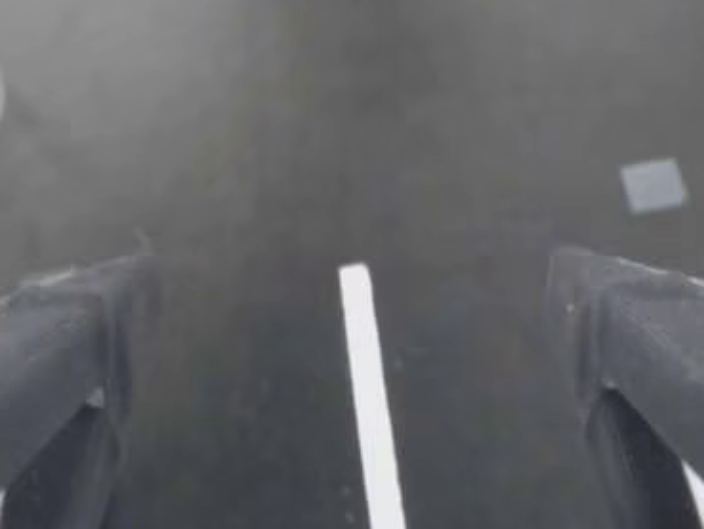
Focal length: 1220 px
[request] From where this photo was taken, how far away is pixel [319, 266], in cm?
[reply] Maybe 40.6 centimeters.
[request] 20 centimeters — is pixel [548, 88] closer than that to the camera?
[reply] no
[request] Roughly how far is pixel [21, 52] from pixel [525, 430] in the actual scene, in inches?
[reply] Just about 9.8 inches.
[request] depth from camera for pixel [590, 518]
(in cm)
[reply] Roughly 35.1 centimeters.
